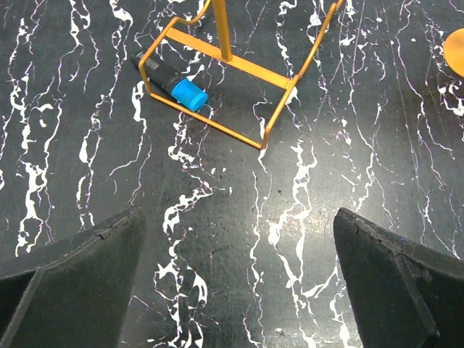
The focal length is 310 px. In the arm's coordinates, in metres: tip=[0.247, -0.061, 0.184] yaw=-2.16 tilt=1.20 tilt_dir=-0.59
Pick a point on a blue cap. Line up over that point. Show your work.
Blue cap: at (191, 96)
Where the gripper would land: (242, 248)
Offset right in the picture ~ -0.057 m
Offset up in the picture ~ 0.163 m
Picture right, in the arm's axes = (cos(yaw), sin(yaw)) = (cos(-2.16), sin(-2.16)) = (-0.556, -0.831)
Picture up, in the arm's axes = (-sin(yaw), cos(yaw)) = (0.831, -0.556)
Move = offset right * picture right + offset up * picture up = -0.057 * (-0.556, -0.831) + 0.163 * (0.831, -0.556) = (0.167, -0.043) m
Target = tip + move = (0.247, -0.061) + (0.167, -0.043) = (0.414, -0.104) m
Distance to move = sqrt(0.167**2 + (-0.043)**2) = 0.172 m
Lined up to begin with (within 0.02 m)? 0.172 >= 0.02, so no
